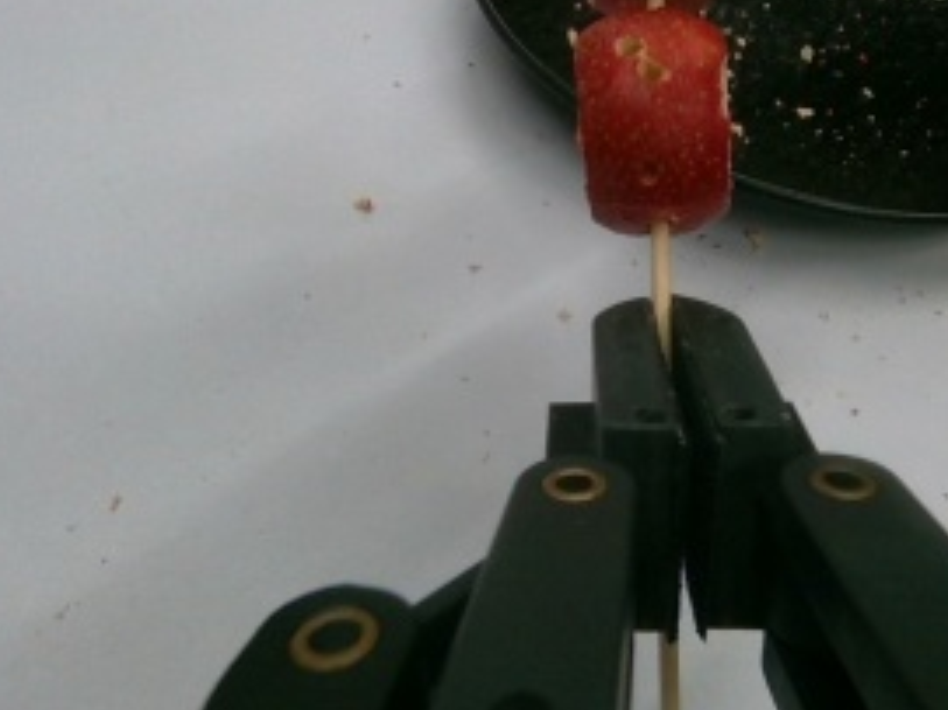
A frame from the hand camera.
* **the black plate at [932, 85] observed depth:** 9 in
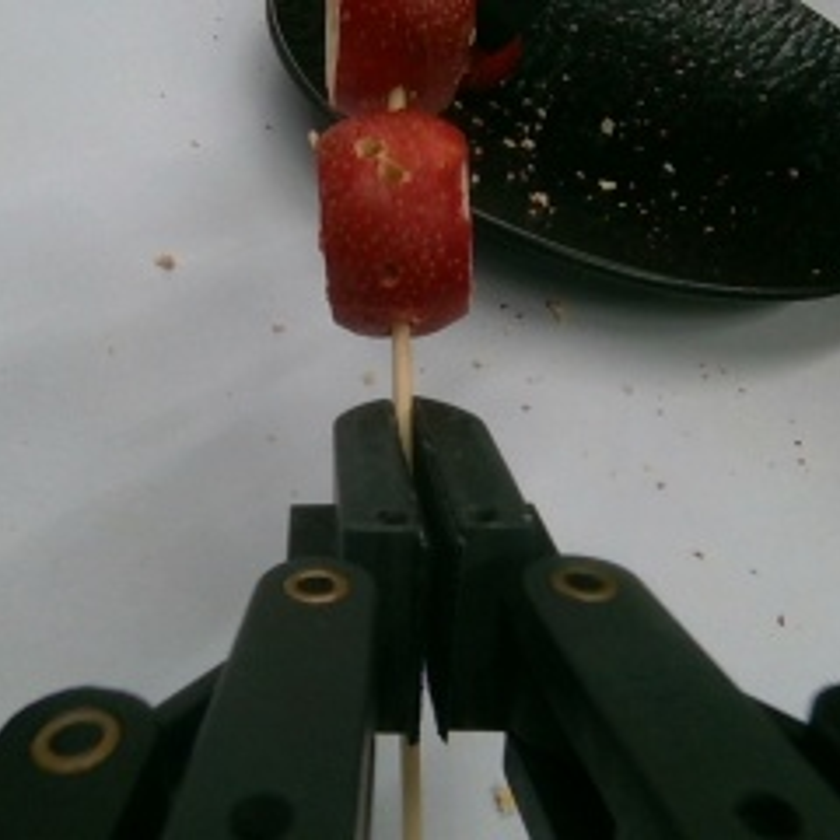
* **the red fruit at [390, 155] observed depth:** 4 in
